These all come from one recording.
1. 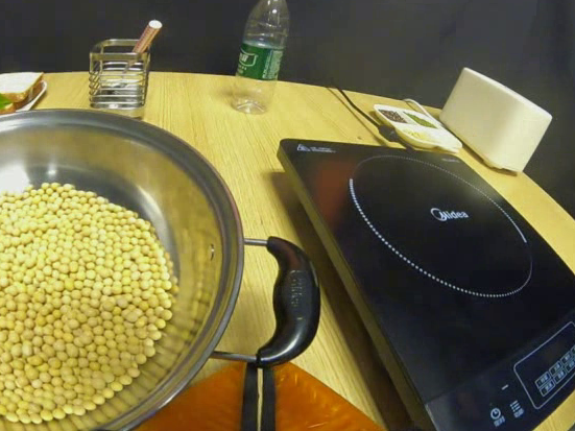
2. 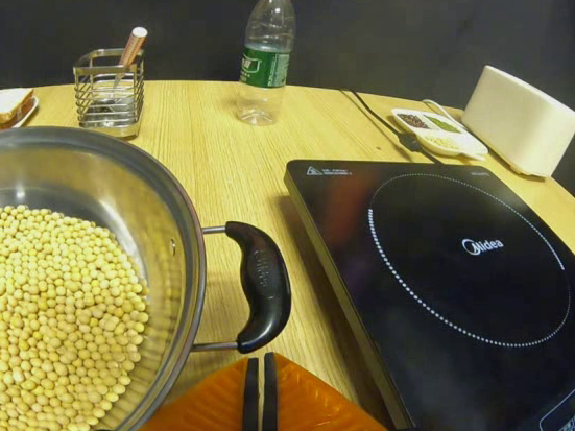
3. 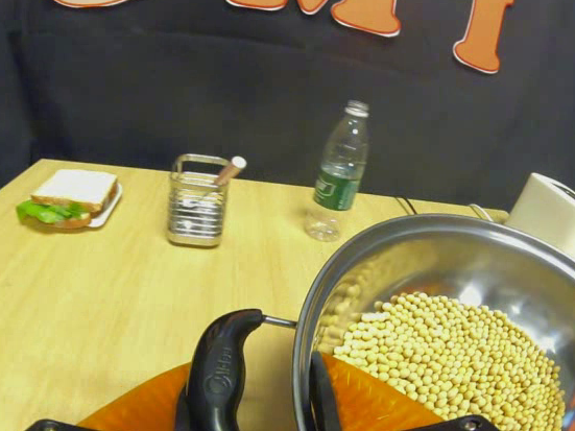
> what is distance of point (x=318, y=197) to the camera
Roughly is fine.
0.49 m.
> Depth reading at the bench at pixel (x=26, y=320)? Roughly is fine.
0.25 m.
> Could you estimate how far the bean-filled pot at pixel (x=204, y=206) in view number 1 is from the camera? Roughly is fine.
0.20 m.
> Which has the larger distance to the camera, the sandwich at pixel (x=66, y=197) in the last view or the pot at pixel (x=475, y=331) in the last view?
The sandwich.
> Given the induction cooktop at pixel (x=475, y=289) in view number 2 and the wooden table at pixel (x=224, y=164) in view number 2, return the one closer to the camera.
The induction cooktop.
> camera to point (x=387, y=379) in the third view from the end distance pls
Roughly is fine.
0.20 m.
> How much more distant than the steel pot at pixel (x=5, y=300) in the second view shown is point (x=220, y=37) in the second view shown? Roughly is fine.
0.41 m.
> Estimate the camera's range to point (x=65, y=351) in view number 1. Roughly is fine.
0.15 m.
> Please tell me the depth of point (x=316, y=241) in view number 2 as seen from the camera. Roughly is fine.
0.22 m.
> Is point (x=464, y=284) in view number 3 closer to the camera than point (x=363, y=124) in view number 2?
Yes.
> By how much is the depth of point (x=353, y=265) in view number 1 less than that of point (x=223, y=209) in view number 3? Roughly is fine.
0.24 m.
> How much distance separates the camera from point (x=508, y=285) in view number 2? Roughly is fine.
0.21 m.
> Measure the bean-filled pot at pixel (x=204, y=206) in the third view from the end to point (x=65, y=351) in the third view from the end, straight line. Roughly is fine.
0.13 m.
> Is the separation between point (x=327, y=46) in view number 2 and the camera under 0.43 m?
No.
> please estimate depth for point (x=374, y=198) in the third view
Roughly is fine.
0.68 m.
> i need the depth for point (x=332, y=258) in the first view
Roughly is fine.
0.23 m.
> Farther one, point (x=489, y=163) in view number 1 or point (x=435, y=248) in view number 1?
Point (x=489, y=163) in view number 1.
